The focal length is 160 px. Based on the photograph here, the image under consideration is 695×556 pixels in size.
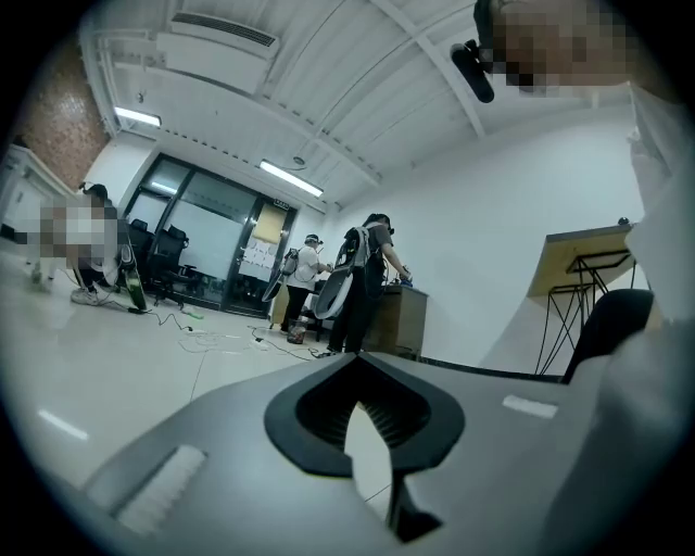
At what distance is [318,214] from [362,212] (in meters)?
1.376

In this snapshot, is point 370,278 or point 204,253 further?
point 204,253

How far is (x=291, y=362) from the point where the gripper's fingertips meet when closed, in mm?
1260

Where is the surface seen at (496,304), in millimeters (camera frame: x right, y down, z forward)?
(1190, 249, 1074)

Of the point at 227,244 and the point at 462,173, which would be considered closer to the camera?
the point at 462,173

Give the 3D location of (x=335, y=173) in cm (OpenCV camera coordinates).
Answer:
(-32.7, -198.6, 290.1)

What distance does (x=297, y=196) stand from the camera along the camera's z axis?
135.21 inches

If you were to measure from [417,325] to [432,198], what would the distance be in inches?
61.54

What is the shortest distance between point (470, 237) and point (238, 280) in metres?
3.738

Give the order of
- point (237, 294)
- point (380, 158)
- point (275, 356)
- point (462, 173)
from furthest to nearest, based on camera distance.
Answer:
point (237, 294) → point (380, 158) → point (462, 173) → point (275, 356)

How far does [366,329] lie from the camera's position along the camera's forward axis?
4.523 ft

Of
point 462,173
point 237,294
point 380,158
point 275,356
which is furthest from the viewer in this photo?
point 237,294

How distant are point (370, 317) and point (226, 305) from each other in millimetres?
2864

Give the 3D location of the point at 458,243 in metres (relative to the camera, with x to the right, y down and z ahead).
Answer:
(1.084, -0.310, 1.473)

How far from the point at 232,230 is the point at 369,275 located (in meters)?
3.097

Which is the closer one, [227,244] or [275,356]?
[275,356]

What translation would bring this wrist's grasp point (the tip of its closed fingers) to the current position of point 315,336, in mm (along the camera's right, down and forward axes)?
(-582, 927, 2357)

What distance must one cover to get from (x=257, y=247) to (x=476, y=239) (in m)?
3.660

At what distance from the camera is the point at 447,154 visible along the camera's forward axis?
178.4 cm

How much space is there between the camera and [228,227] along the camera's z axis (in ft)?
9.185

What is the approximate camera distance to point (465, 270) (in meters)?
1.361

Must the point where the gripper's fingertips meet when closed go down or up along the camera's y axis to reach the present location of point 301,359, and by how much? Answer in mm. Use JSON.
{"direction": "down", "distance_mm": 641}

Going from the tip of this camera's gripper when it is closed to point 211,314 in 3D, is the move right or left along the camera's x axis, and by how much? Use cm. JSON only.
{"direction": "left", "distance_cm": 212.5}

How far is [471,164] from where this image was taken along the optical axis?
148.3cm

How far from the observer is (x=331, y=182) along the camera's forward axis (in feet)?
10.386

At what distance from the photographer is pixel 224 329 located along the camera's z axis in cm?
145.2

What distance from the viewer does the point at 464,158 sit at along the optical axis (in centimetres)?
157.7
